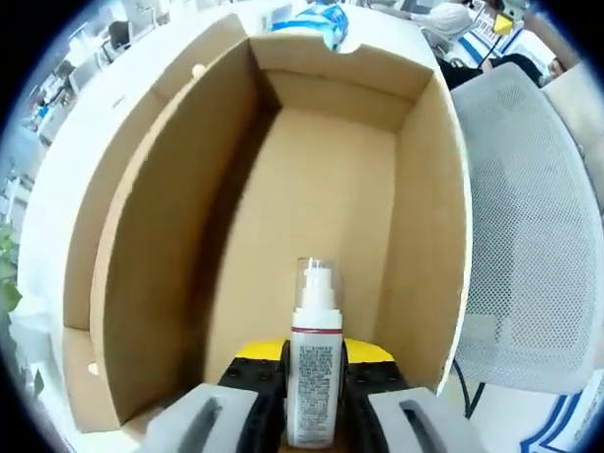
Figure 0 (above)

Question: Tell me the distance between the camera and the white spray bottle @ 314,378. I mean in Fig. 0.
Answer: ~8.2 cm

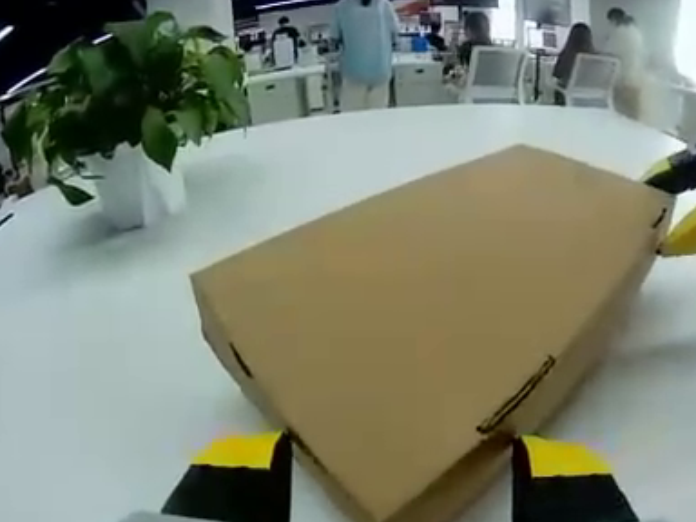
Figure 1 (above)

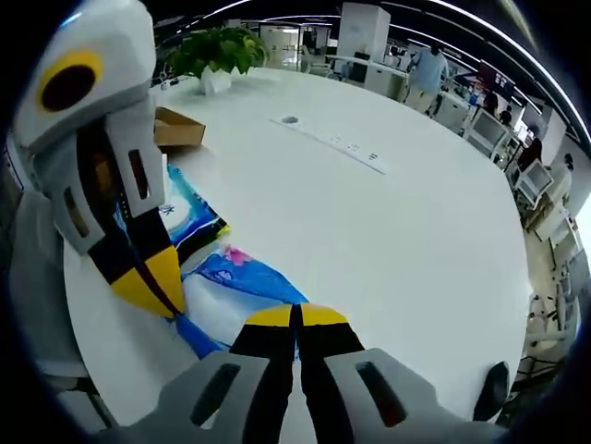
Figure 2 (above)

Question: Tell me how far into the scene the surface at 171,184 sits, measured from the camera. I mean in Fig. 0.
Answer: ~10.3 cm

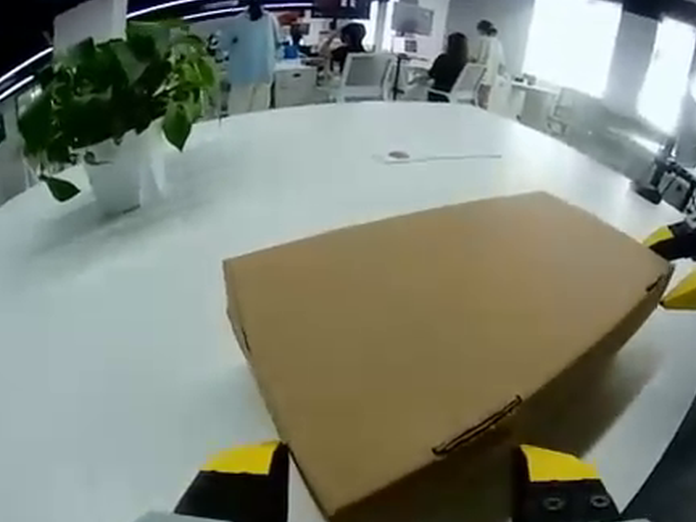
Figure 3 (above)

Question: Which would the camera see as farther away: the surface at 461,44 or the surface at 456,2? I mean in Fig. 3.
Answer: the surface at 456,2

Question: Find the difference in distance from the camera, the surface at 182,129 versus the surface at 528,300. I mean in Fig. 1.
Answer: ~28.6 cm

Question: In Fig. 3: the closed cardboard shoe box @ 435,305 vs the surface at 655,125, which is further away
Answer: the surface at 655,125

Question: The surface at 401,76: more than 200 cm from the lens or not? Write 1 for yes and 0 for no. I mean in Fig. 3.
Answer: 1

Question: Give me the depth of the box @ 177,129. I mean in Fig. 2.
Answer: ~26.0 cm

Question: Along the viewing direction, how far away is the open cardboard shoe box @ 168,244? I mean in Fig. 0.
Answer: ~11.0 cm

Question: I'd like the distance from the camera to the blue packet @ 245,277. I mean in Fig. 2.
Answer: ~14.8 cm

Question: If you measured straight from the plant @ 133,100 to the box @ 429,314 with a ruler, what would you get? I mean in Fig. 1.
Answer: ~44.1 cm

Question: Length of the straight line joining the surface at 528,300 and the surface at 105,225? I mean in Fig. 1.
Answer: ~62.4 cm

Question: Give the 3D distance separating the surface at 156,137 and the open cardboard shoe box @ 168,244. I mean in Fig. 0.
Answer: ~6.4 cm

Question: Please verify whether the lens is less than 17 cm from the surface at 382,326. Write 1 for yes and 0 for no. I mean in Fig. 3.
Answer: 1

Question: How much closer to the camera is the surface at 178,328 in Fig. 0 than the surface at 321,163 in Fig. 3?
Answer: 45.6 cm

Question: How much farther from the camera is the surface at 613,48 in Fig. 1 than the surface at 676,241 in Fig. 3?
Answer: 213.1 cm

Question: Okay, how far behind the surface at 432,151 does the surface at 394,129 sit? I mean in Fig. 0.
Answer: ~7.5 cm

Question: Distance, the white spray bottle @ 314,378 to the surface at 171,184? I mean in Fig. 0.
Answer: ~13.2 cm

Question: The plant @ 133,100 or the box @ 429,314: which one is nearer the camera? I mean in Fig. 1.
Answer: the box

